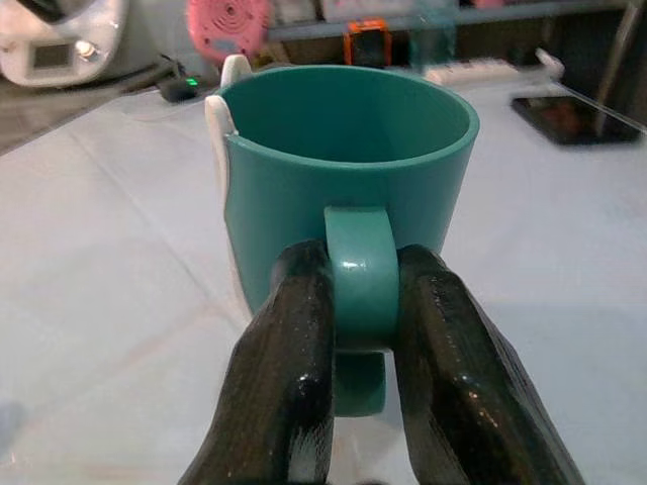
<question>Which is farther away in this picture, the point at (x=80, y=49) or the point at (x=151, y=337)?</question>
<answer>The point at (x=80, y=49).</answer>
<question>Which is farther away in this picture, the point at (x=304, y=227) or the point at (x=64, y=173)?</question>
<answer>The point at (x=64, y=173).</answer>
<question>Which is farther away in this picture, the point at (x=410, y=28) or the point at (x=544, y=133)?</question>
<answer>The point at (x=410, y=28).</answer>
<question>What depth does the camera see the point at (x=382, y=75) at? Measure in centimeters.</question>
<answer>14.7 centimetres.</answer>
<question>what's the real distance the point at (x=544, y=133) to the point at (x=304, y=227)
Measure in centimeters.</question>
<answer>38.2 centimetres.</answer>
